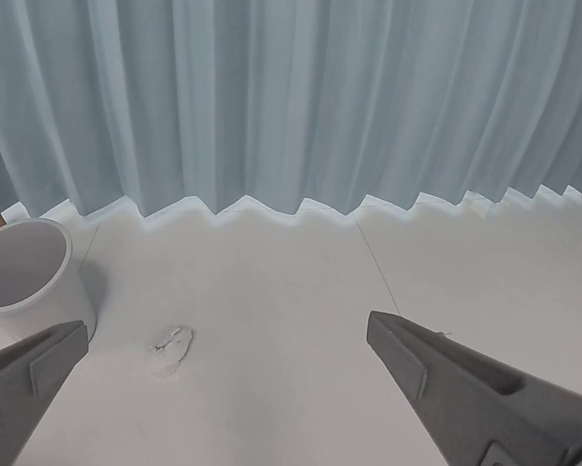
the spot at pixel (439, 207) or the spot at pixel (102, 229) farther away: The spot at pixel (439, 207).
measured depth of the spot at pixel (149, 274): 27 inches.
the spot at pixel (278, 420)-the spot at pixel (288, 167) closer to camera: The spot at pixel (278, 420).
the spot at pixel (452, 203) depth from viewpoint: 38 inches.
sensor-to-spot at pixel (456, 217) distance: 36 inches.
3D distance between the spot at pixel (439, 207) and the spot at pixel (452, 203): 2 inches.
